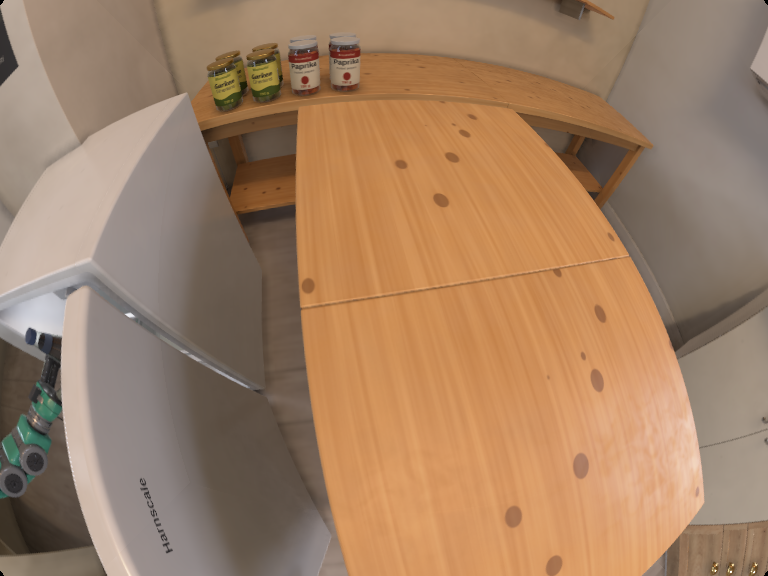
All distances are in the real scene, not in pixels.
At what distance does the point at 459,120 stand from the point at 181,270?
63.5 centimetres

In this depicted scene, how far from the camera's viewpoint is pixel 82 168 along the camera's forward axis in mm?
328

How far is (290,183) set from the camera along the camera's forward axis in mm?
1220

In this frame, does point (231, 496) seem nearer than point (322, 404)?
No

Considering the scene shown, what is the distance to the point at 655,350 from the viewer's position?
10.56 inches

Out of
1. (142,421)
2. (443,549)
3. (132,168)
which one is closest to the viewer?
(443,549)

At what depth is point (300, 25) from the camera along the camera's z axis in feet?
2.679

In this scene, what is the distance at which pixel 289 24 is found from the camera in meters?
0.799

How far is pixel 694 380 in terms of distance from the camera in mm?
652

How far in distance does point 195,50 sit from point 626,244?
2.687 m

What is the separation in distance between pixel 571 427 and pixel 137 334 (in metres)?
0.559

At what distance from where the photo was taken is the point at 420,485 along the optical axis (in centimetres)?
19.9

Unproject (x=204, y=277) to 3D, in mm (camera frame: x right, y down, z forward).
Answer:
(-430, -25, 595)

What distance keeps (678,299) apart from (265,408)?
2215 millimetres

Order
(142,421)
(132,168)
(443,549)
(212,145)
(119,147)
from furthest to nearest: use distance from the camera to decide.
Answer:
(212,145) → (119,147) → (132,168) → (142,421) → (443,549)

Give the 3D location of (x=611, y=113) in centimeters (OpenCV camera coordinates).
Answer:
(132.4, -101.5, 107.6)

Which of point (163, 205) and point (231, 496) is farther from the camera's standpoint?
point (163, 205)

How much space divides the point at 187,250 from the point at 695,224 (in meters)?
2.233

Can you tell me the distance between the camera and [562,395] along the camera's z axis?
24.1 cm

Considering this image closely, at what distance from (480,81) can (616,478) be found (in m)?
1.266

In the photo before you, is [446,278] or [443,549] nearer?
[443,549]

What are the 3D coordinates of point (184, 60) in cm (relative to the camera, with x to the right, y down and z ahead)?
(-88.6, -101.0, 76.5)

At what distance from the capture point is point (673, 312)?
1.130 m
